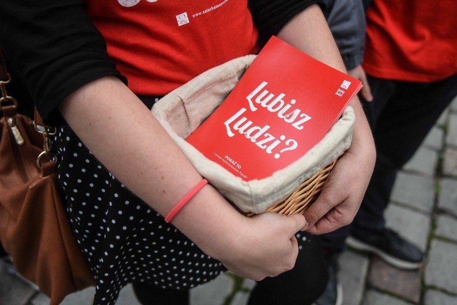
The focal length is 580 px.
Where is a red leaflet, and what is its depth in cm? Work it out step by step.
Pixel: (274, 112)
Endpoints: (210, 159), (334, 69)
Size in pixels = √((334 − 210)² + (159 − 69)²) = 153 px
Actual size ≈ 21.2 cm
Distance from the camera = focal length × actual size ÷ size in pixels = 580 × 21.2 ÷ 153 = 80.4 cm
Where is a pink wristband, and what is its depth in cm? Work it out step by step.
Pixel: (185, 200)
Endpoints: (165, 222), (206, 179)
Size in pixels = √((206 − 165)² + (222 − 179)²) = 59 px
Actual size ≈ 6.9 cm
Distance from the camera = focal length × actual size ÷ size in pixels = 580 × 6.9 ÷ 59 = 67.8 cm
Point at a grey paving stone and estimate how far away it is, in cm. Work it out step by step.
Pixel: (414, 191)
Endpoints: (395, 183), (434, 199)
Size in pixels = √((434 − 395)² + (199 − 183)²) = 42 px
Actual size ≈ 12.7 cm
Distance from the camera = focal length × actual size ÷ size in pixels = 580 × 12.7 ÷ 42 = 175.4 cm
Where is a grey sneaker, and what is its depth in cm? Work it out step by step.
Pixel: (389, 248)
Endpoints: (349, 236), (423, 260)
Size in pixels = √((423 − 349)² + (260 − 236)²) = 78 px
Actual size ≈ 20.6 cm
Distance from the camera = focal length × actual size ÷ size in pixels = 580 × 20.6 ÷ 78 = 153.2 cm
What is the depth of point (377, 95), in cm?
128.3
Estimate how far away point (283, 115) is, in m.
0.796
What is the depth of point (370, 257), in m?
1.566
